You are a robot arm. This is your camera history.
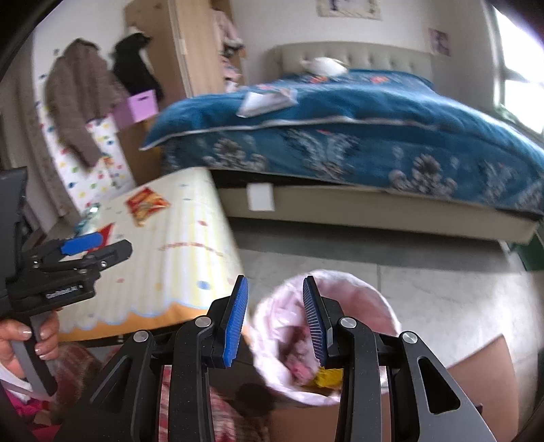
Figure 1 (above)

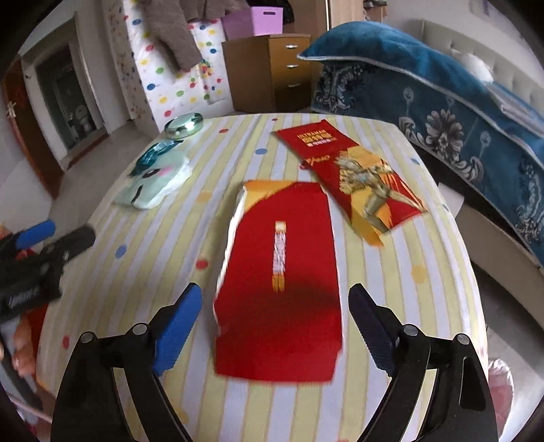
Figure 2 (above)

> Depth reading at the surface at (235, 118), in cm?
31.2
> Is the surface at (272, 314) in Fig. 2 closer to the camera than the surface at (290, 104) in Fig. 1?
Yes.
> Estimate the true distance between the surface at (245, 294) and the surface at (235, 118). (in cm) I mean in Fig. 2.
29.7
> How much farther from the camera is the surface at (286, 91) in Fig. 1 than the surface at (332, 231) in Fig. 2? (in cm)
40.6
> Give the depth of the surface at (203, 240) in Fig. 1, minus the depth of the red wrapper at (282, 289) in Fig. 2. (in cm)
22.1
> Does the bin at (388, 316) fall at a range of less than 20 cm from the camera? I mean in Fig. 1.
No.
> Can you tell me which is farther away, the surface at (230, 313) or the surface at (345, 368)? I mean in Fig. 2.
surface at (230, 313)
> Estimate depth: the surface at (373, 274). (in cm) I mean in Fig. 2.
13.1
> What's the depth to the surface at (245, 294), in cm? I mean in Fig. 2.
12.5
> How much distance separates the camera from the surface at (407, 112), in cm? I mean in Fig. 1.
37.8
